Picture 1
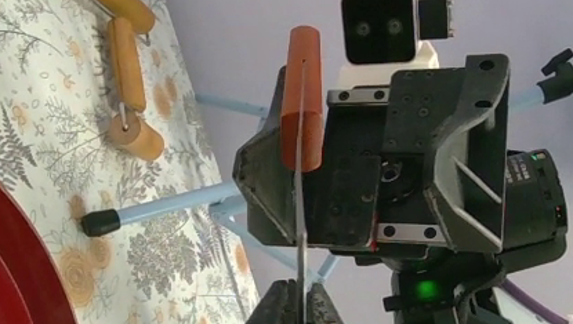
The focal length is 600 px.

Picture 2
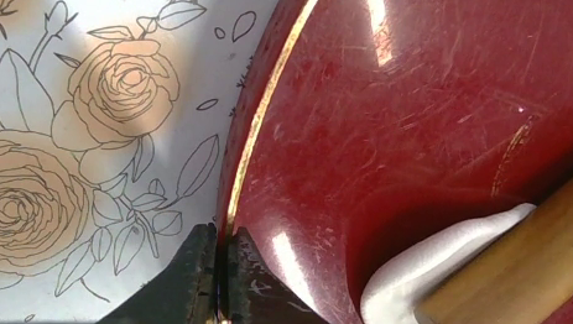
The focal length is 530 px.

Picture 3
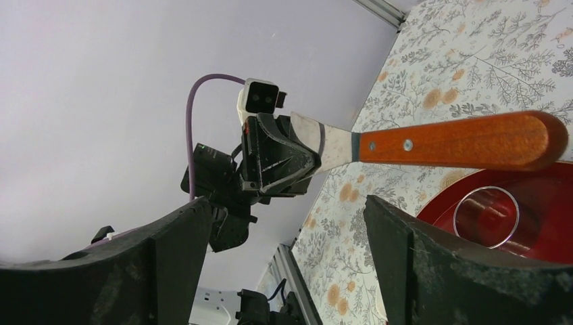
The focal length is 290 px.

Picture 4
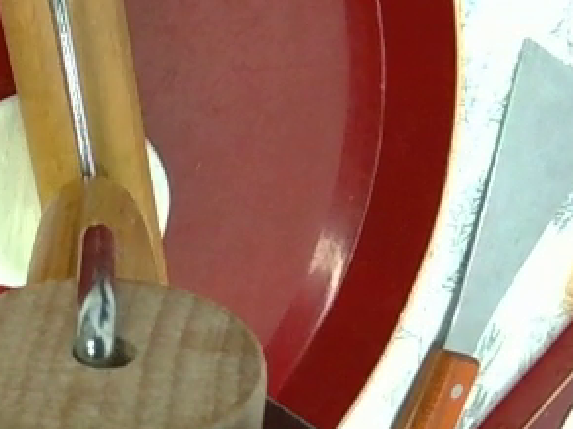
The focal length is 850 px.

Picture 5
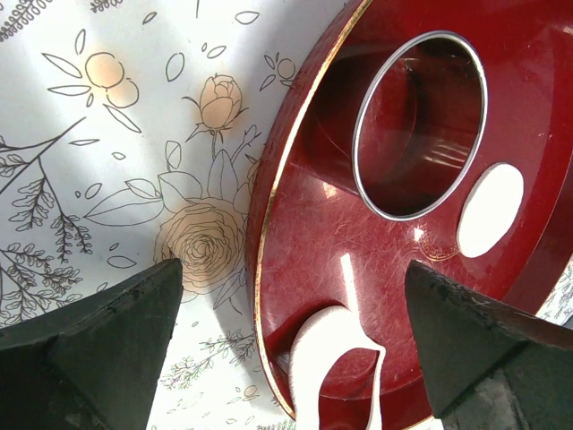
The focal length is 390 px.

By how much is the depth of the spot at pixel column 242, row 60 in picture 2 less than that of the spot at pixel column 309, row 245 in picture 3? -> 58.6 cm
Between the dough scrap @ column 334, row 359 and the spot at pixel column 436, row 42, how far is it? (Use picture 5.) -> about 15.9 cm
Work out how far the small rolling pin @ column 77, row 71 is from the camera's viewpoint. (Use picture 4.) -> about 19.4 cm
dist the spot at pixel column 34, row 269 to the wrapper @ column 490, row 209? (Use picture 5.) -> about 25.0 cm
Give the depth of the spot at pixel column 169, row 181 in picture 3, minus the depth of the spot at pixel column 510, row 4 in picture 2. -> 62.8 cm
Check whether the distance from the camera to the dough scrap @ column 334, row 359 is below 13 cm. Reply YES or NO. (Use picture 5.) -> NO
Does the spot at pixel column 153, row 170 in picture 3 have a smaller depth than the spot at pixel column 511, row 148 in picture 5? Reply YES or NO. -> NO
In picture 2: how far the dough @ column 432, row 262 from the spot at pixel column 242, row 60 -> about 9.8 cm
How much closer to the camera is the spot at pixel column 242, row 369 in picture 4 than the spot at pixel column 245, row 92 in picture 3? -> 29.1 cm
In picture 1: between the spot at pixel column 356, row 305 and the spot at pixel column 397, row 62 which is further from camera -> the spot at pixel column 356, row 305
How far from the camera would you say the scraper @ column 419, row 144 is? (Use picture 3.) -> about 16.7 cm
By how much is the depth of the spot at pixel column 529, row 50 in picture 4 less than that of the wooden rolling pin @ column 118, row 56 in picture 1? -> 20.2 cm
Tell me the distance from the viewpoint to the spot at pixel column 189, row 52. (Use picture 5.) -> about 12.7 cm
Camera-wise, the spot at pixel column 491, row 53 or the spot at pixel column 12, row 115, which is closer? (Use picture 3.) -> the spot at pixel column 491, row 53
